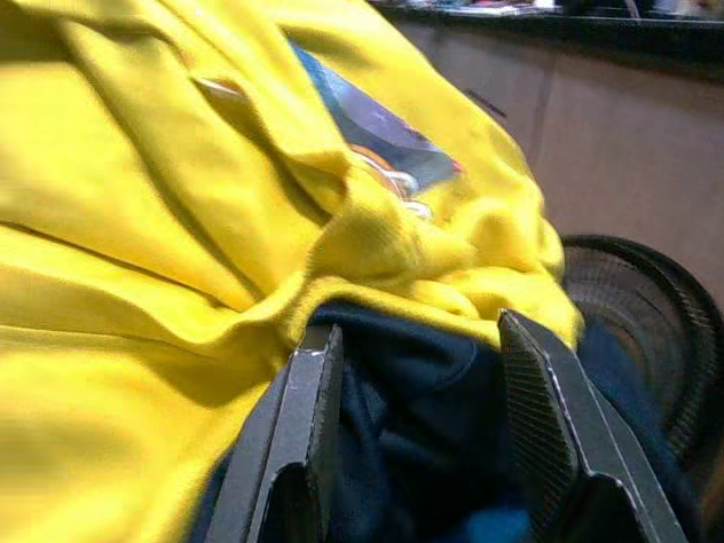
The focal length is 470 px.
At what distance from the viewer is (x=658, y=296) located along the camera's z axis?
535mm

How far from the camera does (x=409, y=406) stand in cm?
12.0

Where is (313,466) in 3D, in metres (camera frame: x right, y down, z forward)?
(-0.007, 0.029, 0.070)

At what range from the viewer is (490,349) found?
0.120 meters

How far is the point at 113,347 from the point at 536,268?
14.1 centimetres

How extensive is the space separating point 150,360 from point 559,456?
94 millimetres

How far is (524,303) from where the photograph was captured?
13.9 cm

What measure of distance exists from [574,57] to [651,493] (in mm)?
1017

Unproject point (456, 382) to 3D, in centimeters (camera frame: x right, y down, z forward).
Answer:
(2.4, 2.8, 11.9)

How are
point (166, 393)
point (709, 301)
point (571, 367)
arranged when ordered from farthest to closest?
point (709, 301) > point (166, 393) > point (571, 367)

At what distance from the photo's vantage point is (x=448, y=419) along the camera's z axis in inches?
4.78

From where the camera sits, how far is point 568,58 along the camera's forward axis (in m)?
0.909

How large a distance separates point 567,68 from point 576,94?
2.59 inches

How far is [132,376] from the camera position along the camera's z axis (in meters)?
0.112

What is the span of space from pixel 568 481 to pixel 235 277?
0.294 ft

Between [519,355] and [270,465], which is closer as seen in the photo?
[270,465]

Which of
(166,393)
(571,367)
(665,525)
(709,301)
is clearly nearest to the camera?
(665,525)

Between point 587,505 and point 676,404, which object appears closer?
point 587,505

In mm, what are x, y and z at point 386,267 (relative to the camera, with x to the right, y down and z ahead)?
(6, -1, 116)

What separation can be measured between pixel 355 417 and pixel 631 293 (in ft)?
1.792

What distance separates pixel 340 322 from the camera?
0.112 meters

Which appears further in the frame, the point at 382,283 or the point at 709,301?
the point at 709,301

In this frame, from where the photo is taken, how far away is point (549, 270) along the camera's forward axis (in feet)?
0.579
